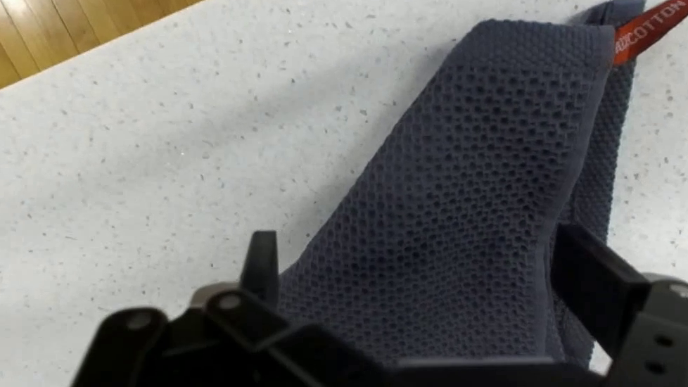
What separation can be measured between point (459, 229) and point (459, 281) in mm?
26

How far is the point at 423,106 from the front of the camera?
21.0 centimetres

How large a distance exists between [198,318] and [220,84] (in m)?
0.161

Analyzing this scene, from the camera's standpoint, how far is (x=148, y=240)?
292mm

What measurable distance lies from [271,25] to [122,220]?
14.2 centimetres

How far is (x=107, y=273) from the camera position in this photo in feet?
1.000

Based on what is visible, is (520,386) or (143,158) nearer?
(520,386)

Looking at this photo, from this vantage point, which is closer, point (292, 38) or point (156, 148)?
point (292, 38)

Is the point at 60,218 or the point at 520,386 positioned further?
the point at 60,218

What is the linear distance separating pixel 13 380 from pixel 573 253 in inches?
14.84

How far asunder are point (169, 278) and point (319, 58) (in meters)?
0.159

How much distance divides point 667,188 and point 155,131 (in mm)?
251

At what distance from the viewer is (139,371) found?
89mm

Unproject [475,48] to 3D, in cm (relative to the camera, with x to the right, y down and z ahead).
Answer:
(5.0, -5.6, 20.0)

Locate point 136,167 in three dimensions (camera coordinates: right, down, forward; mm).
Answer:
(-113, -14, 274)

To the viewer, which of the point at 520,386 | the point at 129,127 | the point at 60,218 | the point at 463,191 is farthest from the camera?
the point at 60,218

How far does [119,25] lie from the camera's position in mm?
1114

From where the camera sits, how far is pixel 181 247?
0.955ft

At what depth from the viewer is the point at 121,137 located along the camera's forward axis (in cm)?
26.7

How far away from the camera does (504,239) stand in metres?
0.230

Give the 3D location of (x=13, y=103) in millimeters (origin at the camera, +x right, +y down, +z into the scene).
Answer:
(-177, -48, 267)

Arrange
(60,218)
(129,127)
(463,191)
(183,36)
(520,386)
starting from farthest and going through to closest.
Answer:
(60,218) → (129,127) → (183,36) → (463,191) → (520,386)

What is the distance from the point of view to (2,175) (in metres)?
0.286
